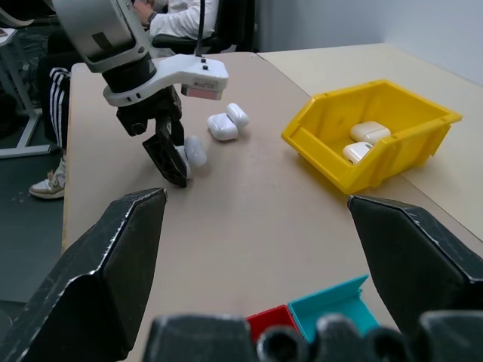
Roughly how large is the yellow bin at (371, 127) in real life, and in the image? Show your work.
Real span ≈ 13.8 cm
Opposite edges: (331, 92), (415, 165)
Apparent span = sqrt((415 - 331)^2 + (165 - 92)^2) = 111 px
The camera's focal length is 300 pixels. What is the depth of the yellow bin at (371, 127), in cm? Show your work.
Distance from the camera = focal length * real span / apparent span = 300 * 13.8 / 111 = 37.3 cm
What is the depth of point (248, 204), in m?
0.316
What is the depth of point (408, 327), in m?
0.071
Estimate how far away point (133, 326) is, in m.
0.069
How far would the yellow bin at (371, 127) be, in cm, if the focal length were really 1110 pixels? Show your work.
Distance from the camera = focal length * real span / apparent span = 1110 * 13.8 / 111 = 138.0 cm
